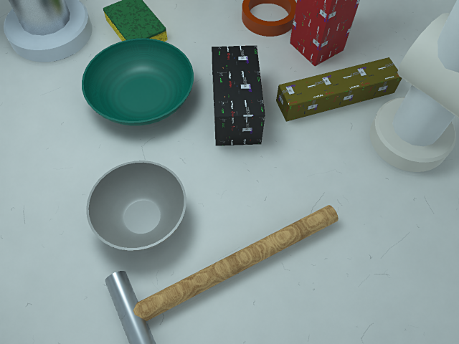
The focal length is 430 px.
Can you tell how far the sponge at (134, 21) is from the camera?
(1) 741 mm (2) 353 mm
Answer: 1
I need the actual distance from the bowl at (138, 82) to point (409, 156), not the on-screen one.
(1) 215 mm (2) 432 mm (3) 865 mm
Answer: 2
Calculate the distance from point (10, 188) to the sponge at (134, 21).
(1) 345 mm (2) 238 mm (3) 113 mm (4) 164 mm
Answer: 1
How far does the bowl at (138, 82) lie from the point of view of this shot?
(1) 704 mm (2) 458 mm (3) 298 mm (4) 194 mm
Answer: 1
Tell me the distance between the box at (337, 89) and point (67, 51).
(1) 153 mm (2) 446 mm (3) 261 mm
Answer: 2
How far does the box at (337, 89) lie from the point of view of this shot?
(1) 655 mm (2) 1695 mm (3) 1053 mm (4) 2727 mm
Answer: 1
